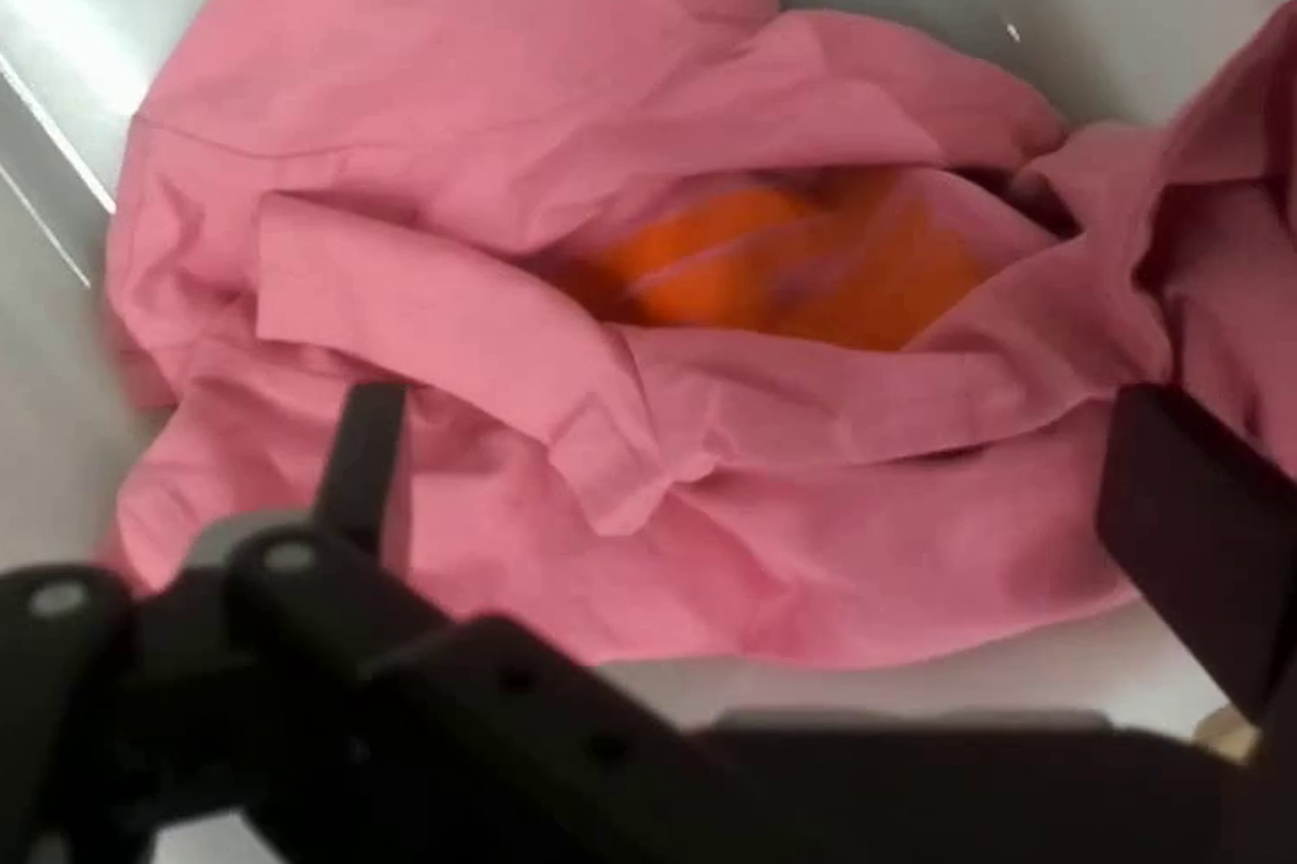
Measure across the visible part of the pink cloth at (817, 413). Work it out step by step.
True span ≈ 12.5 cm
Opposite edges: (769, 657), (895, 25)
Span in pixels = √((895 - 769)² + (657 - 25)²) = 644 px
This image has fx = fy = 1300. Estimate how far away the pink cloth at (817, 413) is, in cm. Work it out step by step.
Distance = focal length × true span / span in pixels = 1300 × 12.5 / 644 = 25.2 cm
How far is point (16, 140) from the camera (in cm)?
30.5
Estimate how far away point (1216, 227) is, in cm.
18.3
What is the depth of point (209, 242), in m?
0.284
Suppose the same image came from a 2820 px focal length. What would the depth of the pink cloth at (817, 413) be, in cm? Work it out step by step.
Distance = focal length × true span / span in pixels = 2820 × 12.5 / 644 = 54.7 cm
